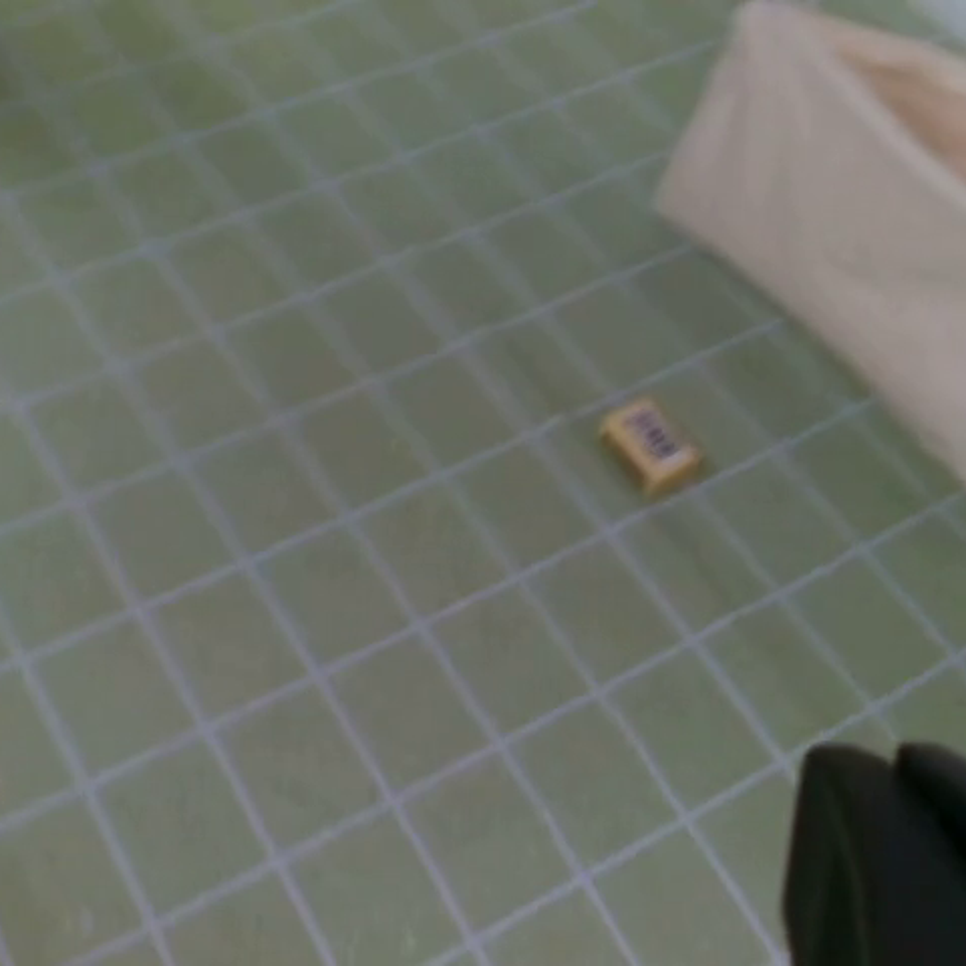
The pencil case at pixel (888,242) is how far from the camera in mm? Roughly is fine.
Answer:
418 mm
Please tell me how long the eraser at pixel (651,445) is. Answer in mm. Roughly is fine.
Answer:
35 mm
Along the viewing direction, how far away is the eraser at pixel (651,445) in mm? Roughly is fine.
Answer:
442 mm
